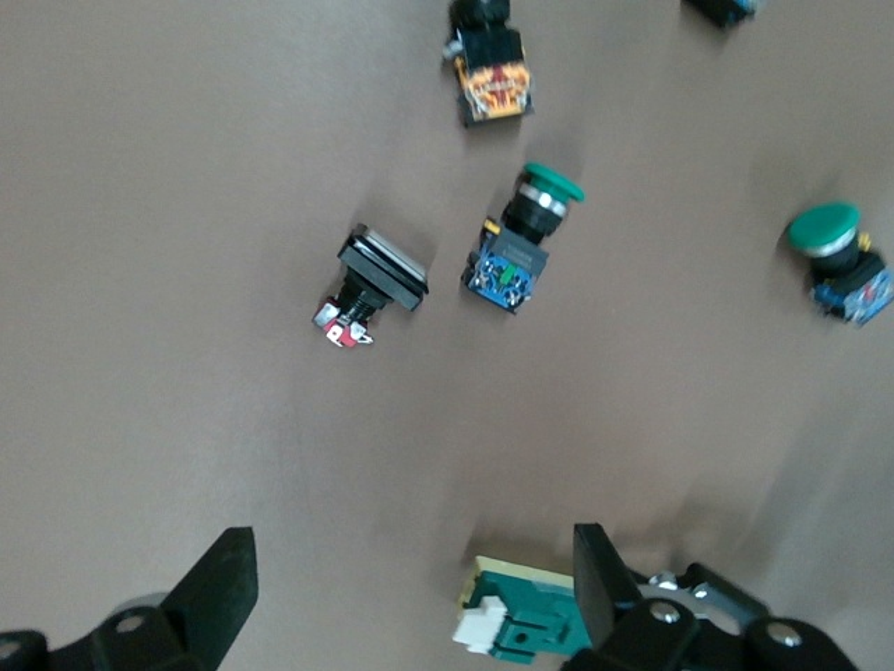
how much further forward from the jaw tips to the load switch at column 531, row 628
Tell me briefly.
Around 6.7 inches to go.
You're looking through the wrist camera. How would you move to aim straight at the load switch at column 531, row 628? Answer in a sentence.
Move the gripper 2.6 inches to the right and 5.9 inches down.
